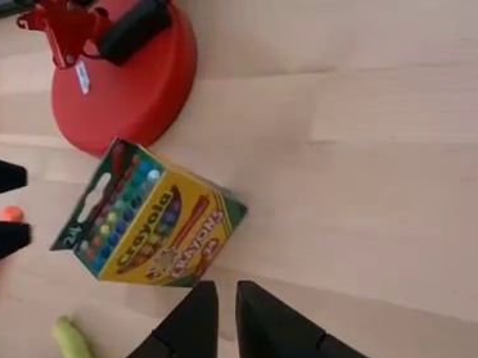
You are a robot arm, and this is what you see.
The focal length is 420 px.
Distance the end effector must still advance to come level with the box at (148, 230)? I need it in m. 0.117
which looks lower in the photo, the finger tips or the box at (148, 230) the finger tips
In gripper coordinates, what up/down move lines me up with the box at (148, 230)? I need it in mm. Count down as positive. +25
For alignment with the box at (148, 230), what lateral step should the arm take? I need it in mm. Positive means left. +34
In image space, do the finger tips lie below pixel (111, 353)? no
